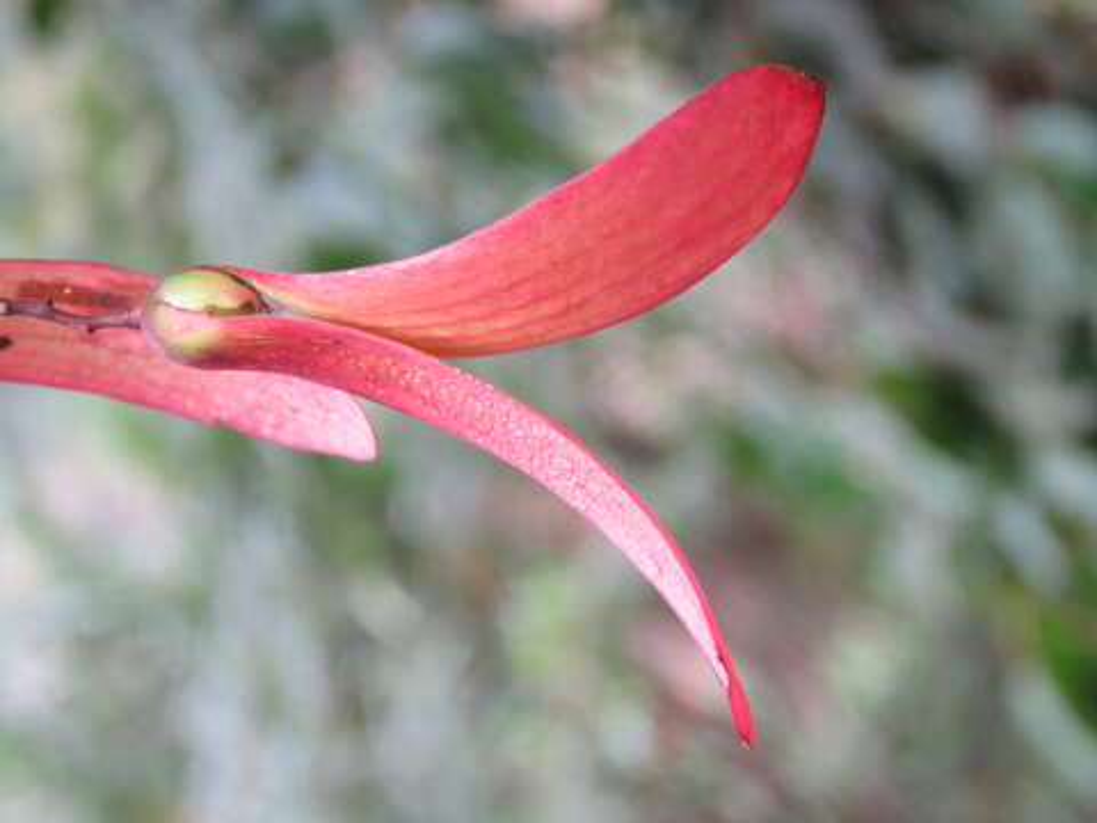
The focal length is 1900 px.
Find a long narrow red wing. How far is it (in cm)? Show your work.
Position in the image: (481, 430)
Endpoints: (161, 307), (746, 700)
Size in the image = √((746 − 161)² + (700 − 307)²) = 705 px
Physical size ≈ 4.5 cm
Distance = focal length × physical size ÷ size in the image = 1900 × 4.5 ÷ 705 = 12.1 cm
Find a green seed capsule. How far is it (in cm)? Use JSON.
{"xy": [195, 312], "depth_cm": 12.6}
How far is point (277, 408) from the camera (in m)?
0.14
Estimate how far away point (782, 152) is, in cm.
10.9
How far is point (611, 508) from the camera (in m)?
0.12
